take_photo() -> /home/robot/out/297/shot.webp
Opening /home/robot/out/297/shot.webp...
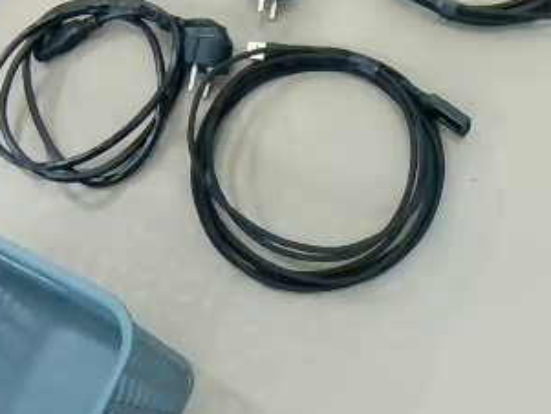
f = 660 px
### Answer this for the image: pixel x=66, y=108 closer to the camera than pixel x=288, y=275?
no

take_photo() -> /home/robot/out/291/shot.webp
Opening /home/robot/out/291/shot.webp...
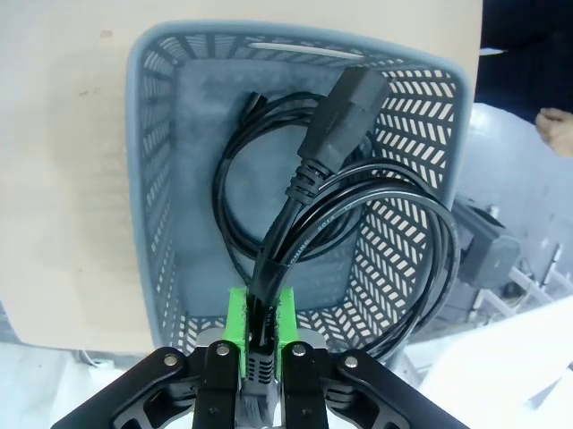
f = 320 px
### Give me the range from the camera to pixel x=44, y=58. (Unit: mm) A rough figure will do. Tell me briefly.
Somewhere near 217 mm.

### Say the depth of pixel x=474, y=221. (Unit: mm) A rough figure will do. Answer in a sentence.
Its depth is about 1218 mm.

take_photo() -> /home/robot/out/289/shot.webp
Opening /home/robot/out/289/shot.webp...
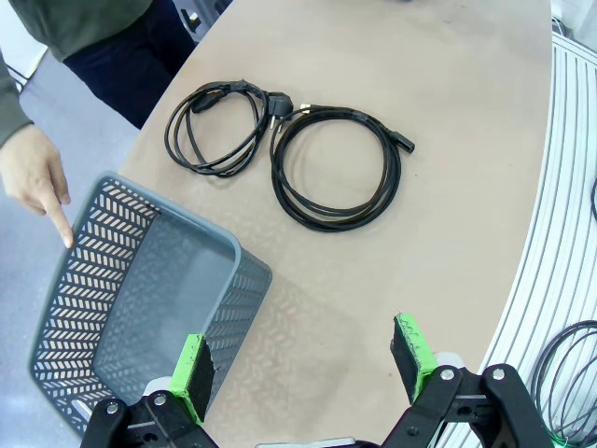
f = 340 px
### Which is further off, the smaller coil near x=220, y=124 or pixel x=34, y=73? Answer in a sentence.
Pixel x=34, y=73 is further.

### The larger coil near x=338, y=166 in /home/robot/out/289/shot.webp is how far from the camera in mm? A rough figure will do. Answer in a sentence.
The depth is 422 mm.

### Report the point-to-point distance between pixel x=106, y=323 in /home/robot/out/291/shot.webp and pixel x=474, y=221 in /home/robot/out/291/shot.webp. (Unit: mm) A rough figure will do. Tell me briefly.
Just about 1340 mm.

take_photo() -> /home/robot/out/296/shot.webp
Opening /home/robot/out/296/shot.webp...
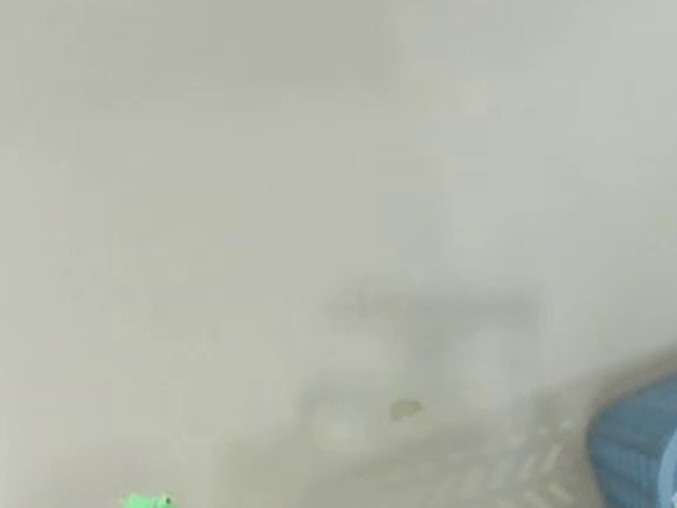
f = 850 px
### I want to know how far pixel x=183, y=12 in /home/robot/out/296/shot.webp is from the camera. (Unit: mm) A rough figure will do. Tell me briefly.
Estimated at 363 mm.

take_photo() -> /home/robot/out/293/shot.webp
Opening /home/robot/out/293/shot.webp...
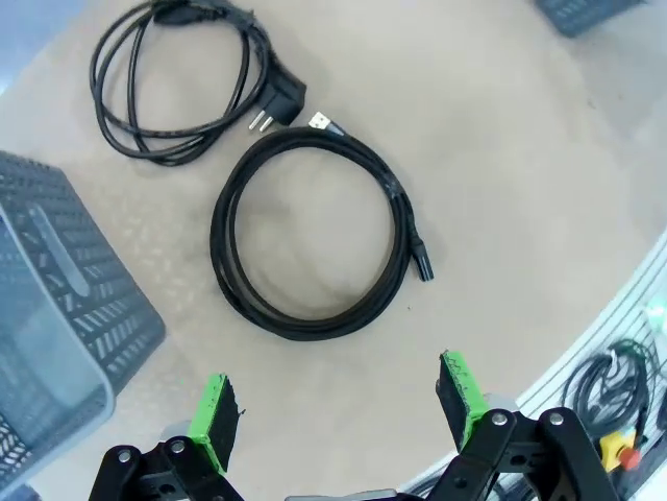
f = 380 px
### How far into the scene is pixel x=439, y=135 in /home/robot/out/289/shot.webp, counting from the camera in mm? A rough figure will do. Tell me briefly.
Close to 402 mm.

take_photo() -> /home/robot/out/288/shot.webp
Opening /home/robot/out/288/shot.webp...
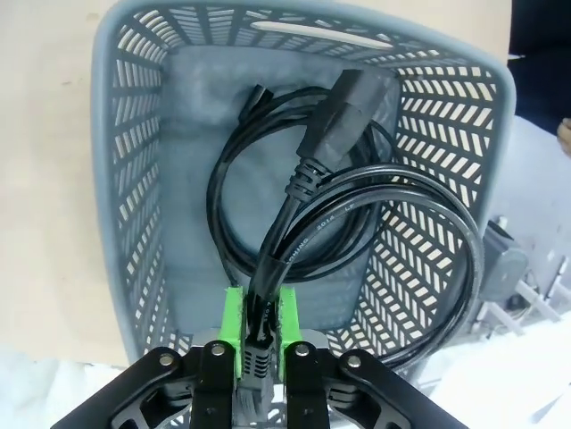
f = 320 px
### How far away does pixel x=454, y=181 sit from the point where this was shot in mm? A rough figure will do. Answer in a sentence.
Pixel x=454, y=181 sits about 205 mm away.

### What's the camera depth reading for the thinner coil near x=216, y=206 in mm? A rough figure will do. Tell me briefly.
255 mm from the camera.

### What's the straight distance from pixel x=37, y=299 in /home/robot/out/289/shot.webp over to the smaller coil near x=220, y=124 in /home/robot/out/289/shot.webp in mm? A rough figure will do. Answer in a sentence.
They're about 1822 mm apart.

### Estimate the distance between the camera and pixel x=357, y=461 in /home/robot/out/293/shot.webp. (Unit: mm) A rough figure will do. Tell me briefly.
Depth: 334 mm.

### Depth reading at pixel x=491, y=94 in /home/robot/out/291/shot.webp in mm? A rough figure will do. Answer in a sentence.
That's 657 mm.

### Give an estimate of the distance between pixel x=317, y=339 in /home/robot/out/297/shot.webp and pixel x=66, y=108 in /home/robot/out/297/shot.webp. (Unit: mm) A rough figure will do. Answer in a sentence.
It's about 259 mm.

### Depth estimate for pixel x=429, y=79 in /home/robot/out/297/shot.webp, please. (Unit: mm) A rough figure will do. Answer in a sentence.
It's about 439 mm away.

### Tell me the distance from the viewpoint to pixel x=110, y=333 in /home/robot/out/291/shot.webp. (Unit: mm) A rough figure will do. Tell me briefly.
About 353 mm.

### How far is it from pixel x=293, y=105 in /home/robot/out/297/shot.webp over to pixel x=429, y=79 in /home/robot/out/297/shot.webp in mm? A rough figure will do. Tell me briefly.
Close to 94 mm.

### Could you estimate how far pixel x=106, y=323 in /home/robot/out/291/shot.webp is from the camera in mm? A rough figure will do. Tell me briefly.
Maybe 346 mm.

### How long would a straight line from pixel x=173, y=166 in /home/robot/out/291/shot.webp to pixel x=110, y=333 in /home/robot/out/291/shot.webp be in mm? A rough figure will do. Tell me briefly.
Estimated: 234 mm.

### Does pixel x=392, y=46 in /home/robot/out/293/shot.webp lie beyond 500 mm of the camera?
no

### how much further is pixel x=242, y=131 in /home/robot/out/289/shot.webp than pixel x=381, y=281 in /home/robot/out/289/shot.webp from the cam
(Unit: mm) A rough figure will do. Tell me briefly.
Roughly 91 mm farther from the camera.

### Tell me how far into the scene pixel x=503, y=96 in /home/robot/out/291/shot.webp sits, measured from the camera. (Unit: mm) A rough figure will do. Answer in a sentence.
It's 617 mm away.

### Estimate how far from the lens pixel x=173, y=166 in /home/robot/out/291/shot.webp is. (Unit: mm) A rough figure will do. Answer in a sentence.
The camera is 287 mm from pixel x=173, y=166 in /home/robot/out/291/shot.webp.

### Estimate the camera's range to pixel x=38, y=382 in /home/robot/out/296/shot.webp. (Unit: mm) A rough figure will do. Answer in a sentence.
It's roughly 352 mm from the lens.

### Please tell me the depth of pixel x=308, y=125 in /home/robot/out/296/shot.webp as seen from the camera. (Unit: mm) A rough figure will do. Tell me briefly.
Approximately 355 mm.

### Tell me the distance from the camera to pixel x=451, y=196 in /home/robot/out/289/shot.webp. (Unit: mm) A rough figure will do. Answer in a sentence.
The camera is 381 mm from pixel x=451, y=196 in /home/robot/out/289/shot.webp.

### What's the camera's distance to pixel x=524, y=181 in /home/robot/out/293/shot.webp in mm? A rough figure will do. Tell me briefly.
Roughly 314 mm from the viewpoint.

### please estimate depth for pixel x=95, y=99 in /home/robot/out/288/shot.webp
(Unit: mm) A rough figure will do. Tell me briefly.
Roughly 114 mm.

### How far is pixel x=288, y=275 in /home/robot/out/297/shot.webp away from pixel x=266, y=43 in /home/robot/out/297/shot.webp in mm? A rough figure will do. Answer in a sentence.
That's roughly 165 mm.

